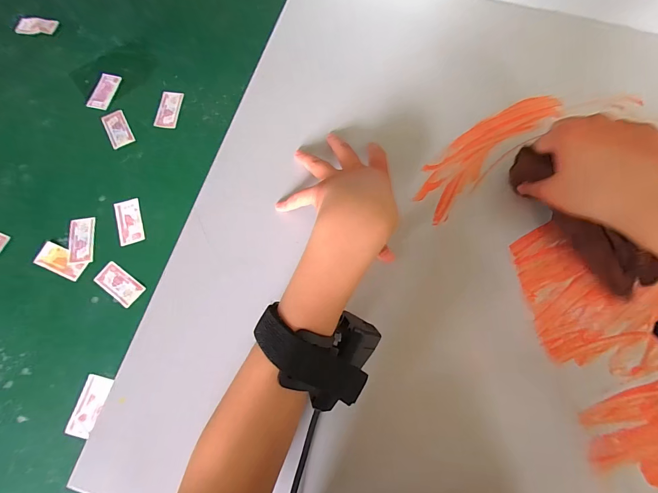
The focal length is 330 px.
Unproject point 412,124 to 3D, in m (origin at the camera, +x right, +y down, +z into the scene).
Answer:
(0.089, -0.130, 0.351)

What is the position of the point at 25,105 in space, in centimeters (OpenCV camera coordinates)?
(-109.6, -50.9, 119.2)

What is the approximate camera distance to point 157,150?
45.83 inches

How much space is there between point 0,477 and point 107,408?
93.3 cm

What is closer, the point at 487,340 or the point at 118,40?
the point at 487,340

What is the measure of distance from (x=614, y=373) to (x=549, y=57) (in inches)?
13.42

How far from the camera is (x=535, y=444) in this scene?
262 mm

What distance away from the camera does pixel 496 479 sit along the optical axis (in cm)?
25.7

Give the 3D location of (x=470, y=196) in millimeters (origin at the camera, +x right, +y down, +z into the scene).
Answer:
(139, -49, 325)

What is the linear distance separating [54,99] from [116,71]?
0.238m

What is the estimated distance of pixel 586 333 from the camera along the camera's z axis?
28.8 cm

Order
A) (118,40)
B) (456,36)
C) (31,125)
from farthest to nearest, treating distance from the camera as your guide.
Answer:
1. (118,40)
2. (31,125)
3. (456,36)

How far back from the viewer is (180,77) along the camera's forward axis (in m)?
1.237

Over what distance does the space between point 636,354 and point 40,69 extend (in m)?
1.800

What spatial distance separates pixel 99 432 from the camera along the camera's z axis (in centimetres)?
26.9

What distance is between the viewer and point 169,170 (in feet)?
3.786

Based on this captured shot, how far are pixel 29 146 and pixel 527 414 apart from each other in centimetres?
153.9

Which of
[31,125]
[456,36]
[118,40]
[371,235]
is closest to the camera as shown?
[371,235]

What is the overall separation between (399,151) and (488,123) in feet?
0.328

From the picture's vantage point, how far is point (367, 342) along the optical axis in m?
0.247

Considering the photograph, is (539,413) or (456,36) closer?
(539,413)

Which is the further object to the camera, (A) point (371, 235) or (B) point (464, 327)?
(B) point (464, 327)

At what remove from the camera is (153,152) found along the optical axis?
1.163m
